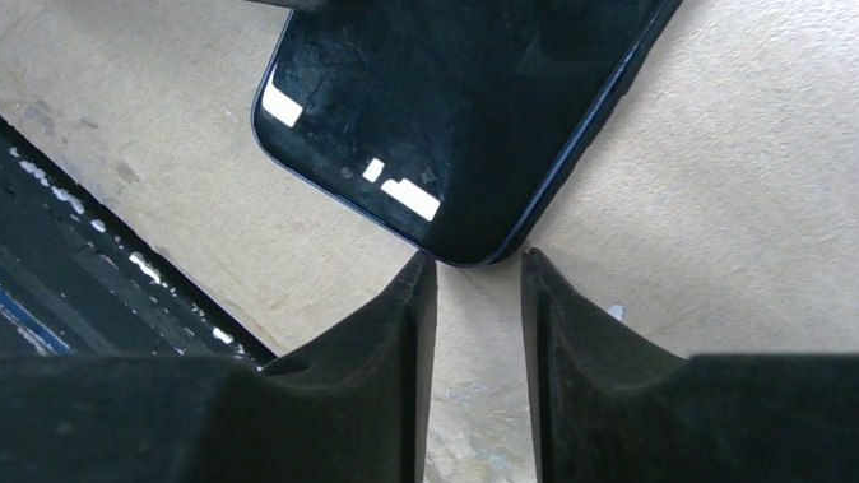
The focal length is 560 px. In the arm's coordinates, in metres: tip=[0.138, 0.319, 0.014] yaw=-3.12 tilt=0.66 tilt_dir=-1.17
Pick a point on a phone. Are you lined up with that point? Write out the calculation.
Phone: at (446, 82)
Going straight down, the gripper lands at: (481, 257)
Gap right in the image ~ -0.008 m
Gap up in the image ~ 0.047 m
Image right, in the arm's axes = (cos(yaw), sin(yaw)) = (cos(-3.12), sin(-3.12)) = (-1.000, -0.022)
Image up, in the arm's axes = (-sin(yaw), cos(yaw)) = (0.022, -1.000)
Move = gap right * image right + gap up * image up = -0.008 * (-1.000, -0.022) + 0.047 * (0.022, -1.000) = (0.009, -0.047) m
Goal = tip + move = (0.138, 0.319) + (0.009, -0.047) = (0.147, 0.272) m
Length of the move = sqrt(0.009**2 + (-0.047)**2) = 0.048 m
Lined up (within 0.02 m)? 0.048 >= 0.02, so no
